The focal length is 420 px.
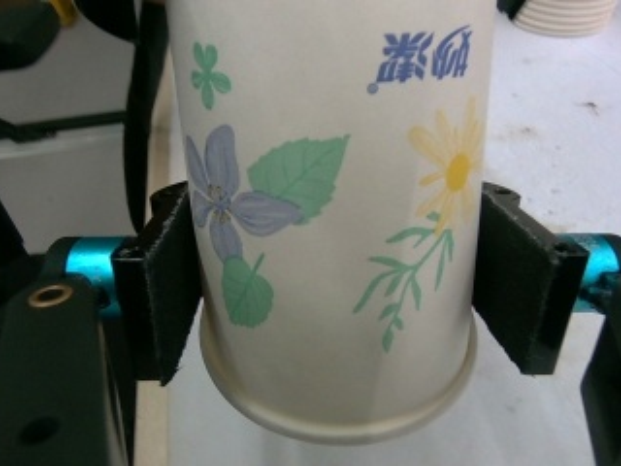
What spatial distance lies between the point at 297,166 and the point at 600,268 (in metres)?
0.061

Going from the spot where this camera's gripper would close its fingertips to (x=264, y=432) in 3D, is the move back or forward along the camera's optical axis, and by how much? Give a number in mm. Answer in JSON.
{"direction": "forward", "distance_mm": 36}

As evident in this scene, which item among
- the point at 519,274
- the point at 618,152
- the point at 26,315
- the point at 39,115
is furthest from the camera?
the point at 39,115

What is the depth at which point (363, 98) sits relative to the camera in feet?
0.211

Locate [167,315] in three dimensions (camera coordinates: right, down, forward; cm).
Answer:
(-2.8, 1.6, 8.3)

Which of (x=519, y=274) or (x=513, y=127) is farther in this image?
(x=513, y=127)

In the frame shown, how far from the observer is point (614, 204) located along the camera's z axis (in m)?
0.209

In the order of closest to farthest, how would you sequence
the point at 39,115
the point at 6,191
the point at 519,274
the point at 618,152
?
1. the point at 519,274
2. the point at 618,152
3. the point at 6,191
4. the point at 39,115

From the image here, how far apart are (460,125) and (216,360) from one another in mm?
70

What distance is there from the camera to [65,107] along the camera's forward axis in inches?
57.80

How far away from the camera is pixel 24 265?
32.1 centimetres

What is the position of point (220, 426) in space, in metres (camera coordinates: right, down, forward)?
(-0.032, 0.069, 0.150)

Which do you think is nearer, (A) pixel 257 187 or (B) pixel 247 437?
(A) pixel 257 187

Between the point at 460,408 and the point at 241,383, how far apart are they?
9.6cm

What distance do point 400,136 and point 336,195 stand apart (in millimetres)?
14

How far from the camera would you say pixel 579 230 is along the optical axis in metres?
0.200

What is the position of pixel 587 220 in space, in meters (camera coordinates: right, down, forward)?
(0.131, -0.006, 0.204)

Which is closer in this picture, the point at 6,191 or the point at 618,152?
the point at 618,152

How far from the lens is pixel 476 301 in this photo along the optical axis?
10.2 centimetres

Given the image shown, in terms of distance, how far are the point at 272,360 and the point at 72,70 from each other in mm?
1959

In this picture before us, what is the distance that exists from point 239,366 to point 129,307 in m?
0.026

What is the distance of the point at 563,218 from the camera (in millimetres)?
205

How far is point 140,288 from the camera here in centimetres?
7.6

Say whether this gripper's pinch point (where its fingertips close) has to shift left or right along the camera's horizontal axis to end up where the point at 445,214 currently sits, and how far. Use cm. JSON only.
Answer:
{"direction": "right", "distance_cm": 1.9}

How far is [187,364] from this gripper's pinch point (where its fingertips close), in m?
0.089

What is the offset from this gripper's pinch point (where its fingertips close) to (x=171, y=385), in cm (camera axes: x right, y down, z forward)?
(-5.9, 5.3, 4.8)

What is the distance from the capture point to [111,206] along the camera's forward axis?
1154 millimetres
